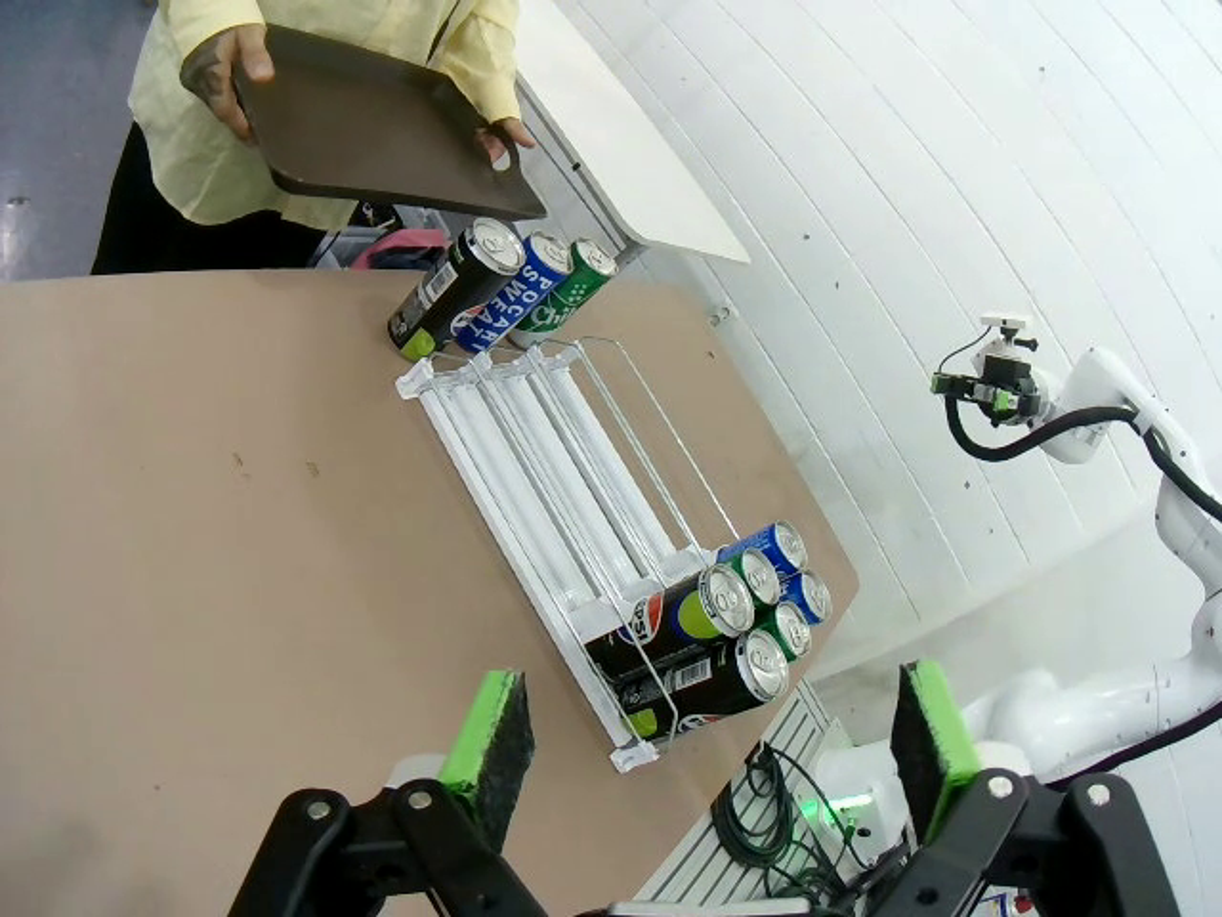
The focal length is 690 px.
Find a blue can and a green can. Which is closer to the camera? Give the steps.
Blue can: pixel (548, 262), depth ≈ 58.9 cm
Green can: pixel (596, 266), depth ≈ 64.9 cm
Comparison: 58.9 < 64.9
Answer: blue can
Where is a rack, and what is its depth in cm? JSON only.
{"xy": [587, 545], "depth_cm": 63.4}
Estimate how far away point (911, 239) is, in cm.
173.5
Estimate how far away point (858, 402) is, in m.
1.924
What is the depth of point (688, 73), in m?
1.989
